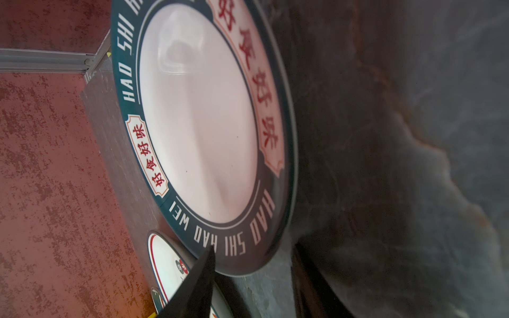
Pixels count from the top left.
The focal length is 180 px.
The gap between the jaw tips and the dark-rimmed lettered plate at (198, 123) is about 0.08 m.
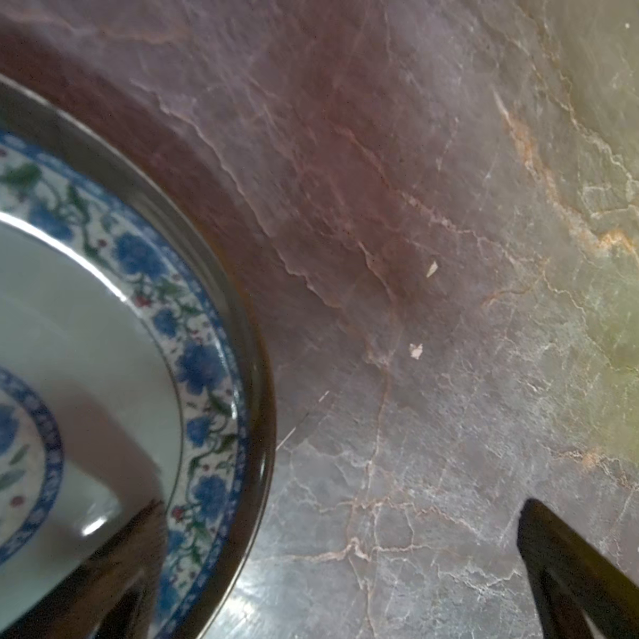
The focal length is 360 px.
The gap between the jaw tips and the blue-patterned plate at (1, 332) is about 0.09 m.
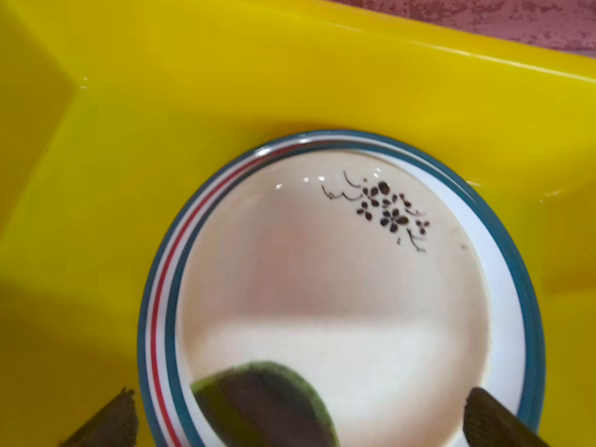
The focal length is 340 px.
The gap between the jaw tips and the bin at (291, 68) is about 0.15 m.
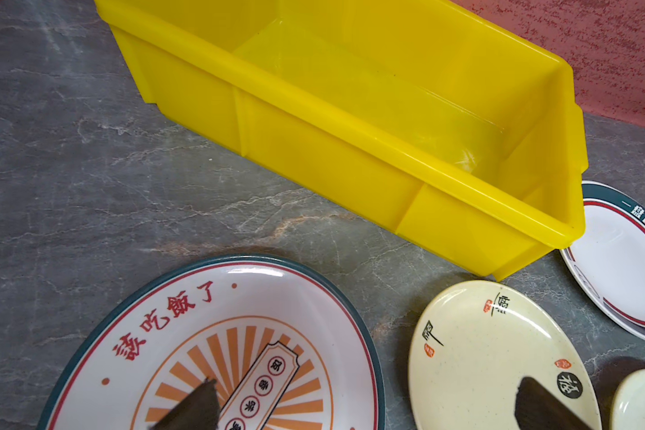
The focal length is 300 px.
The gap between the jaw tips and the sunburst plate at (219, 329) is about 0.15 m.
